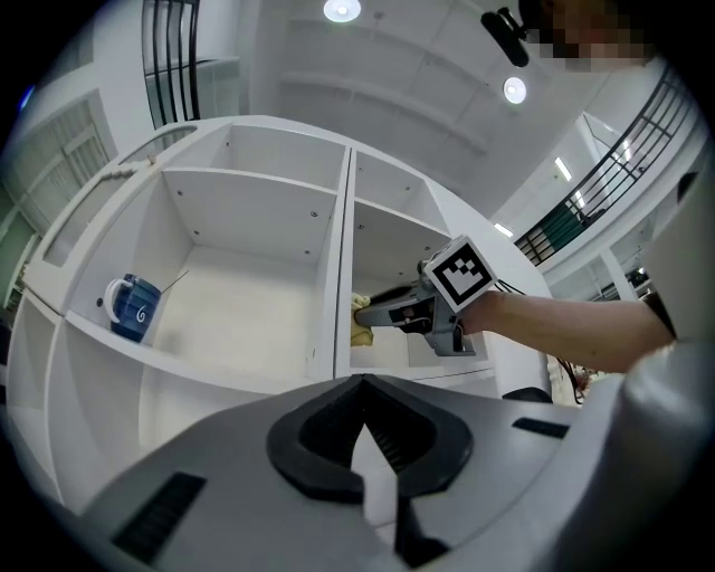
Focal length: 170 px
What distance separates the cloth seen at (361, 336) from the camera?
25.0 centimeters

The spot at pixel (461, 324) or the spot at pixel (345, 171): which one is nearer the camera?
the spot at pixel (461, 324)

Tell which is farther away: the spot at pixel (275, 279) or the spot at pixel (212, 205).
the spot at pixel (275, 279)

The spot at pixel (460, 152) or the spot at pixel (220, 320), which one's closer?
the spot at pixel (220, 320)

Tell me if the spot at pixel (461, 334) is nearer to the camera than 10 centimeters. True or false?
false

